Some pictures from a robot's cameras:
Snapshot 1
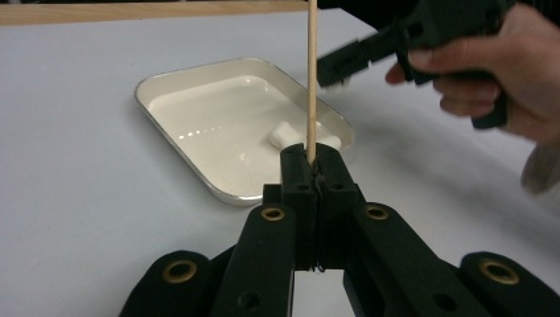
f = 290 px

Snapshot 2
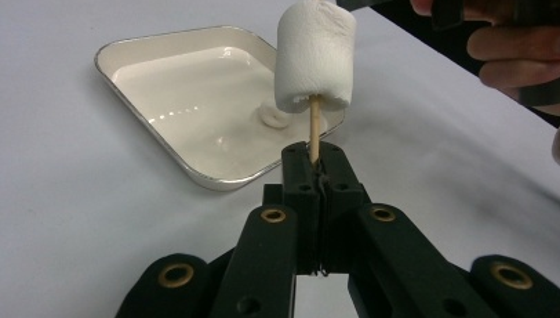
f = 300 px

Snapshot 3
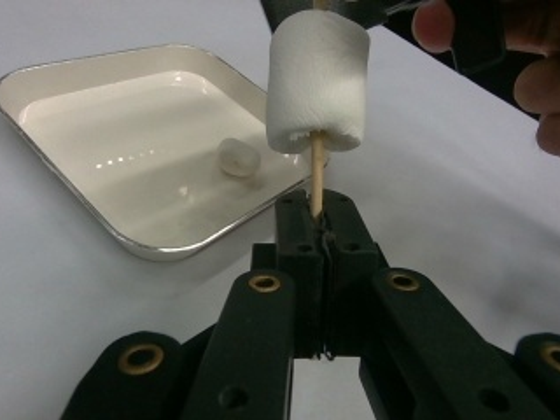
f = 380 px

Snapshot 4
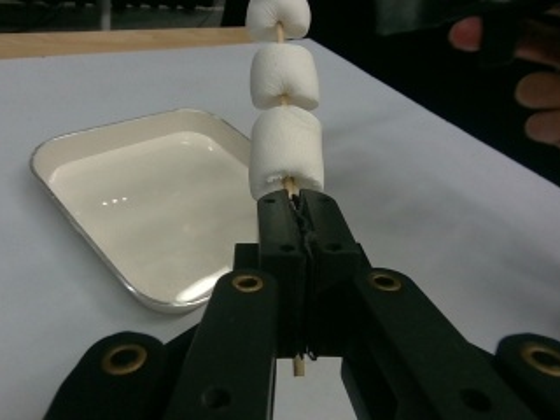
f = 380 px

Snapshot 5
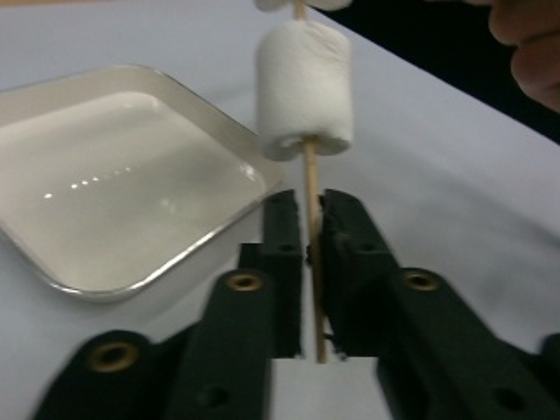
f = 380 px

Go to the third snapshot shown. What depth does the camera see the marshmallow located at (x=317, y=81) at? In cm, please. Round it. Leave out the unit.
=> 10
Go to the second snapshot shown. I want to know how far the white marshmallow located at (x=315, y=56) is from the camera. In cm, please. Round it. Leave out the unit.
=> 11
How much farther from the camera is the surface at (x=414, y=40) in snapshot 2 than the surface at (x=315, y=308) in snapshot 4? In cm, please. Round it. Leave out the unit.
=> 40
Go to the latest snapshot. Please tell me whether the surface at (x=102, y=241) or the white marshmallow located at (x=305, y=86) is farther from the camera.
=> surface at (x=102, y=241)
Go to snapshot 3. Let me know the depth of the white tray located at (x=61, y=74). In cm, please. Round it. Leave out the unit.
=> 22
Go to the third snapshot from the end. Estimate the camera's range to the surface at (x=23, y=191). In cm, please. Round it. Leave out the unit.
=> 18
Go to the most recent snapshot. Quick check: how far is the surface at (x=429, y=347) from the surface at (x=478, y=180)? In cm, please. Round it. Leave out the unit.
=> 31
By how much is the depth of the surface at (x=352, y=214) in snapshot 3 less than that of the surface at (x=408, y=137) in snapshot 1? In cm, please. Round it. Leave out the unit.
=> 22
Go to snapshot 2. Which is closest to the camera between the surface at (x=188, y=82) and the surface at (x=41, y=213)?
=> surface at (x=41, y=213)
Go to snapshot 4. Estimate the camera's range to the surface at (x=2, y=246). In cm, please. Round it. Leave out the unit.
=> 19
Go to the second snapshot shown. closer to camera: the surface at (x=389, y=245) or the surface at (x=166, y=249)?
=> surface at (x=389, y=245)
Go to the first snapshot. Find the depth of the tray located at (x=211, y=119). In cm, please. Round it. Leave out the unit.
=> 25
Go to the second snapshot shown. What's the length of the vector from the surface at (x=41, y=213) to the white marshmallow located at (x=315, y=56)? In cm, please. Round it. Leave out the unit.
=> 15
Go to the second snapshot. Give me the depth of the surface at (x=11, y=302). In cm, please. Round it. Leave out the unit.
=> 12
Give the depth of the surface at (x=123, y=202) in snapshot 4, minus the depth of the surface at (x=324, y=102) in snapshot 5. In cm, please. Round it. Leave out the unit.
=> 12
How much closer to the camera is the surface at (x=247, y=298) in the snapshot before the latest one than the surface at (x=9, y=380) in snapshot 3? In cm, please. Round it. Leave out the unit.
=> 6
